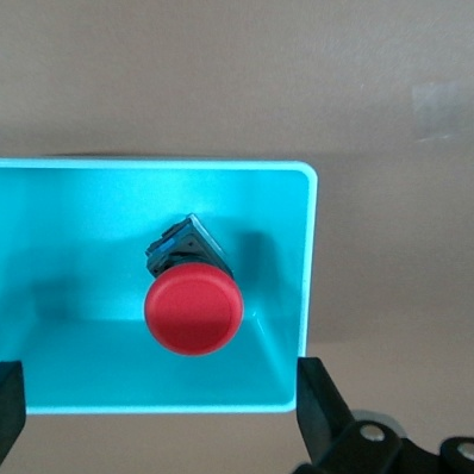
Given the gripper's current pointing direction, how far ahead of the fingertips is the round red-capped push-button at (x=191, y=311)? Use cm.
Answer:
~1.4 centimeters
Which way is the round red-capped push-button at (x=191, y=311) from the gripper, left or right?
Answer:
right
To center the gripper's aim on the round red-capped push-button at (x=191, y=311), which vertical direction in the camera picture?
Answer:
up
